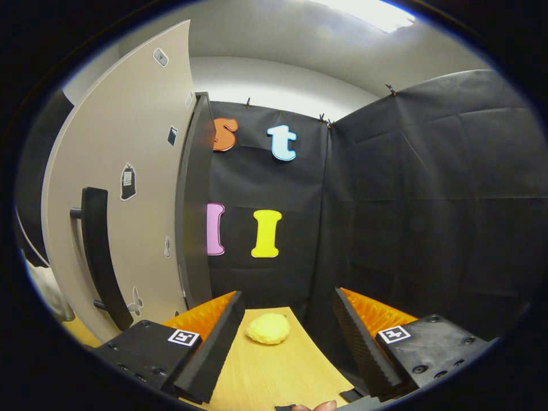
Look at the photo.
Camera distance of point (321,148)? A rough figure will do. Around 112 centimetres.
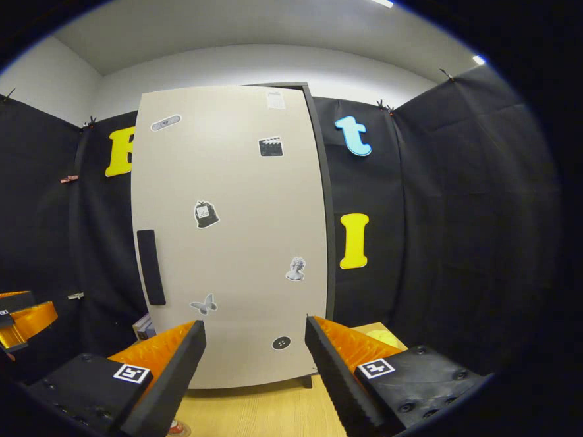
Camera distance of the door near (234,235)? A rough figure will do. Around 35 centimetres.
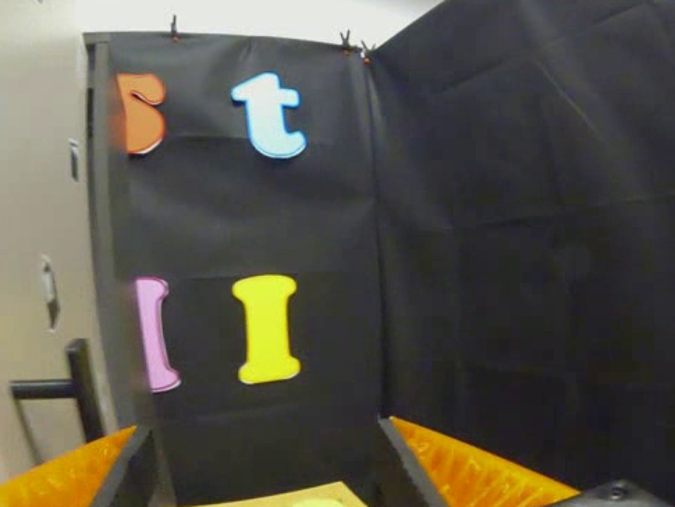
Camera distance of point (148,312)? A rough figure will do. Around 93 centimetres.
